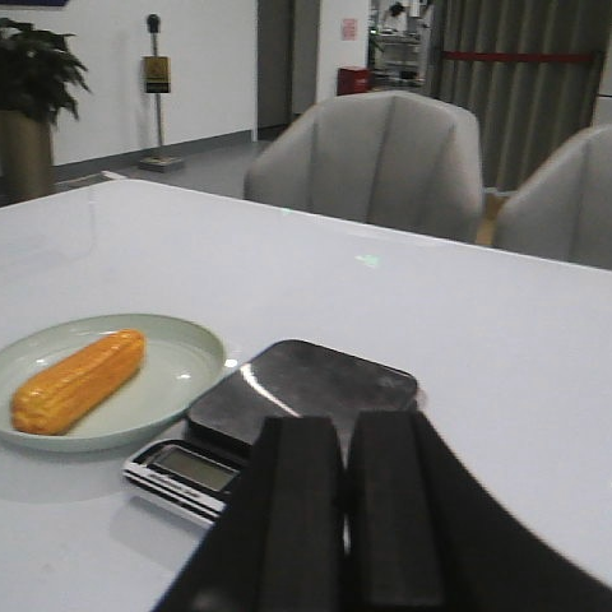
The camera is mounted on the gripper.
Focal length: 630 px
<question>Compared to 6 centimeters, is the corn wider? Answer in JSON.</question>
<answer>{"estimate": false}</answer>
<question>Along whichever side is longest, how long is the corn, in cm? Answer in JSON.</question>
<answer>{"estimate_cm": 12.5}</answer>
